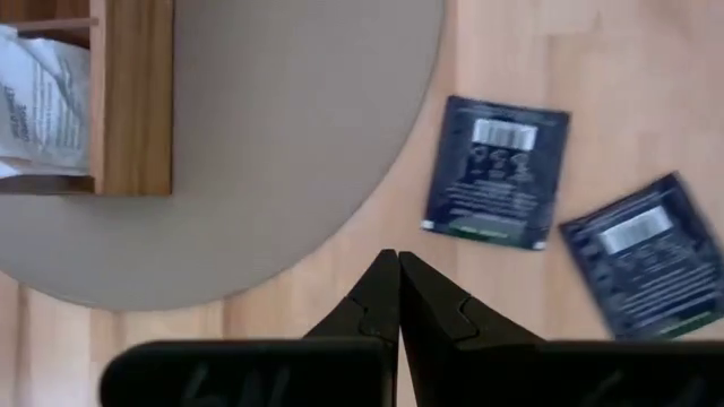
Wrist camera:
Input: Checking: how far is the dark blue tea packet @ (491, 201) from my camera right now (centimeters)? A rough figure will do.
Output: ~20cm
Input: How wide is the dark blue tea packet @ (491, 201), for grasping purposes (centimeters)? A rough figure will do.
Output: ~6cm
